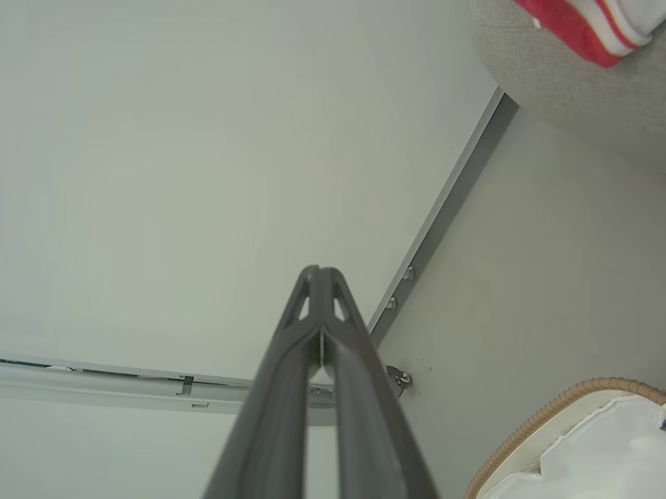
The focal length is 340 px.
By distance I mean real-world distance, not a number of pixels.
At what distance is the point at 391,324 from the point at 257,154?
0.58 m

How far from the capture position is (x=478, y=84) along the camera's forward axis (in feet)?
2.05

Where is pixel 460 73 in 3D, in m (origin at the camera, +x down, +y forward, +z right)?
(-0.311, 0.609, 0.225)

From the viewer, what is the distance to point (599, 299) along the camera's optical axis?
48.3 cm

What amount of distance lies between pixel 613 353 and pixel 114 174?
0.79m

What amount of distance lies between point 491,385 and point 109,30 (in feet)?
2.73

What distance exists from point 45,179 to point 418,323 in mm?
811

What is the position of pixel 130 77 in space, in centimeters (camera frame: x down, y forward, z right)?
(-26.5, 49.6, -31.2)

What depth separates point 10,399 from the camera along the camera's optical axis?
0.63 metres

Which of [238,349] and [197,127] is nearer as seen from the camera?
[197,127]

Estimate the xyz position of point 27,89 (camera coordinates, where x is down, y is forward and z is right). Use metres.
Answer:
(-0.244, 0.465, -0.461)

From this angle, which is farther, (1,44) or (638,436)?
(1,44)

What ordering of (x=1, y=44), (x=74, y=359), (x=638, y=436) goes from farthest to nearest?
1. (x=74, y=359)
2. (x=1, y=44)
3. (x=638, y=436)

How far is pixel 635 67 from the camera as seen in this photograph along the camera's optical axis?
19.3 centimetres

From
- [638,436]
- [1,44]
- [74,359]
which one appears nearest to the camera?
[638,436]

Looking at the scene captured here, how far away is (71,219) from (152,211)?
0.469 ft

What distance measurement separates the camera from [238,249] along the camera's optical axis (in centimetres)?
69.7

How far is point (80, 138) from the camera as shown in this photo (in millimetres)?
518

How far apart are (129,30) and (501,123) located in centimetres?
68.7

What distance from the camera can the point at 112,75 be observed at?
487 millimetres

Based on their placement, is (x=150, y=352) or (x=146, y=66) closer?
(x=146, y=66)

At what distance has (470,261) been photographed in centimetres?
72.2

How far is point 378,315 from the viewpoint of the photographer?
88.5 centimetres
